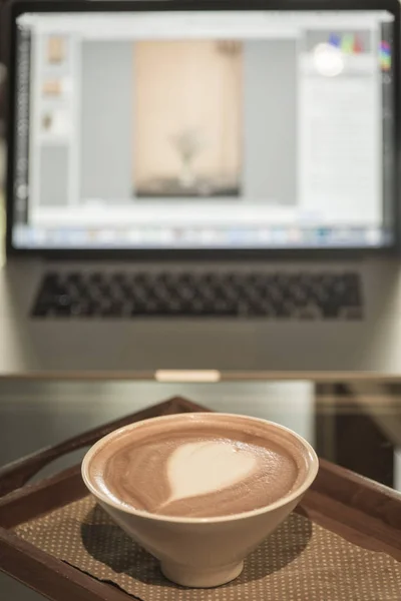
true width of the coffee in bowl at (201, 489) (m)	0.11
true length of the bowl rim (m)	0.12
further back: the laptop screen or the bowl foot	laptop screen
the bowl foot longest dimension (m)	0.04
